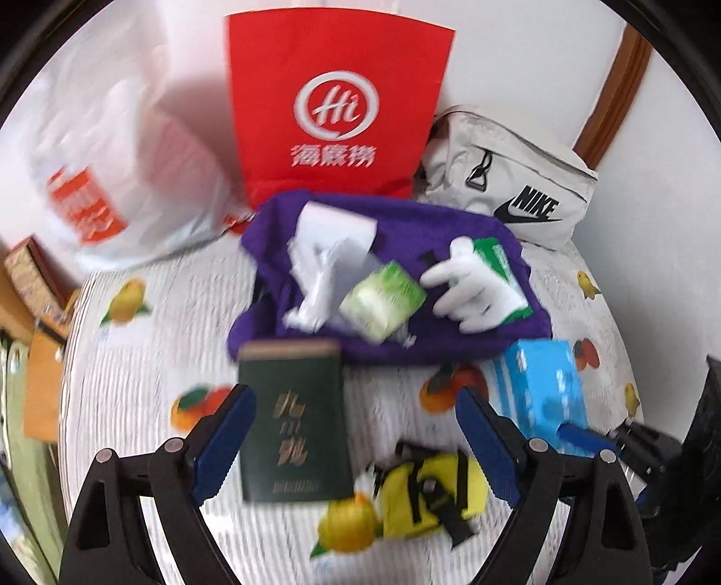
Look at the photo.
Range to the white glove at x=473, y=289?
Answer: From where the picture was taken, the white glove at x=473, y=289 is about 29.0 centimeters away.
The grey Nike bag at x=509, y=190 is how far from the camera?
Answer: Relative to the camera, the grey Nike bag at x=509, y=190 sits at a depth of 33.1 centimeters.
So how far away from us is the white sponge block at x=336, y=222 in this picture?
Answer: The white sponge block at x=336, y=222 appears at a camera distance of 27.3 centimeters.
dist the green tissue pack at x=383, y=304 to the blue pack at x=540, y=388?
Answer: A straight line from the green tissue pack at x=383, y=304 to the blue pack at x=540, y=388 would be 17.7 centimeters long.
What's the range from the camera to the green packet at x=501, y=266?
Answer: The depth of the green packet at x=501, y=266 is 33.2 centimeters.
